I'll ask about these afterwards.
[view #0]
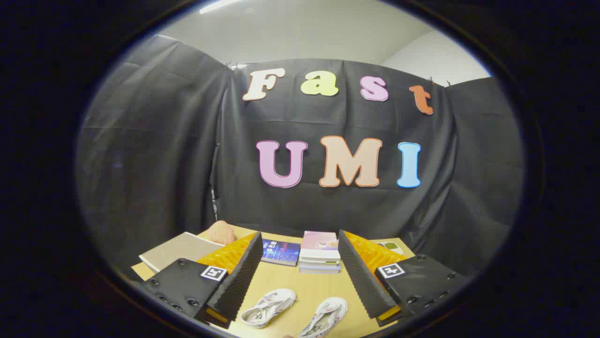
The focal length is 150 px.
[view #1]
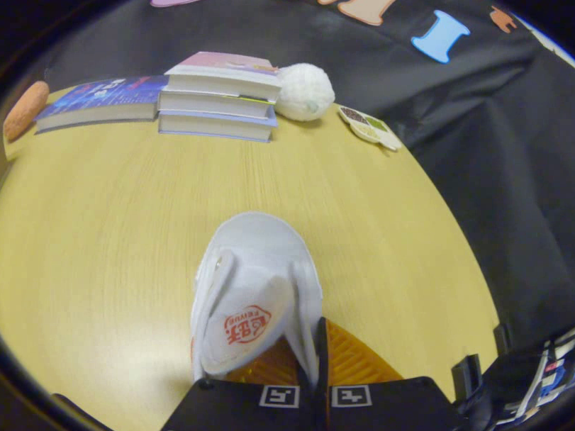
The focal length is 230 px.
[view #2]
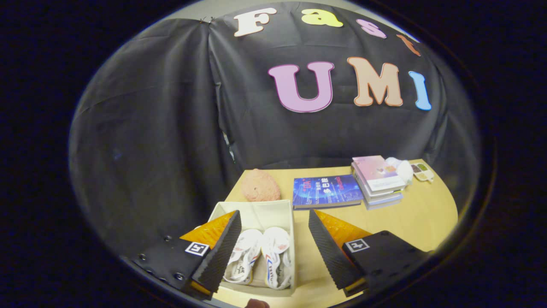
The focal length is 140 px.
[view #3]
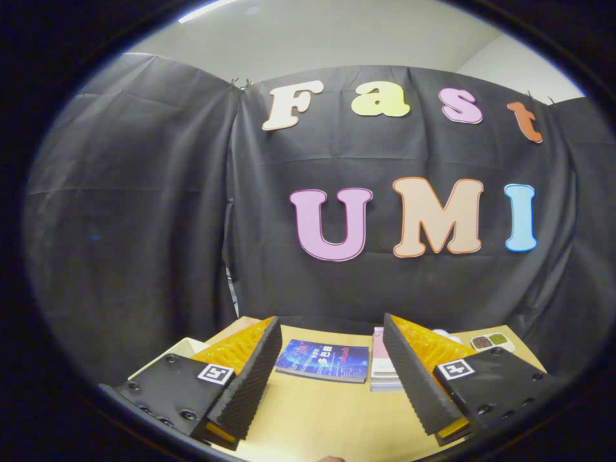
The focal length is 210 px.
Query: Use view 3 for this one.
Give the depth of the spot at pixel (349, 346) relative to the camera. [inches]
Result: It's about 21.7 in away.
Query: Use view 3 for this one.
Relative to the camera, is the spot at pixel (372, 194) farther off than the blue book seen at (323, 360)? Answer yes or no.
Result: yes
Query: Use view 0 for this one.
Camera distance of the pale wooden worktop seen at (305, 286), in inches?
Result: Close to 16.4 in.
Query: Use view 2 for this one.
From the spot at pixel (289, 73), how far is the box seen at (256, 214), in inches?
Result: I'd say 28.5 in.
